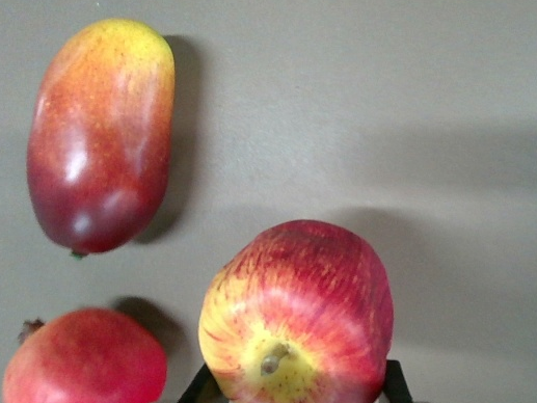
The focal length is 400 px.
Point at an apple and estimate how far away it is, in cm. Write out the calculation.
Pixel: (297, 316)
Opposite edges: (202, 304), (391, 341)
Span in the image = √((391 − 202)² + (341 − 304)²) = 193 px
True span ≈ 6.5 cm
Distance from the camera = focal length × true span ÷ span in the image = 400 × 6.5 ÷ 193 = 13.5 cm
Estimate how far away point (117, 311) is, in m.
0.26
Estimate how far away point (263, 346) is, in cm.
12.7
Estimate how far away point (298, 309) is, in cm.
12.2
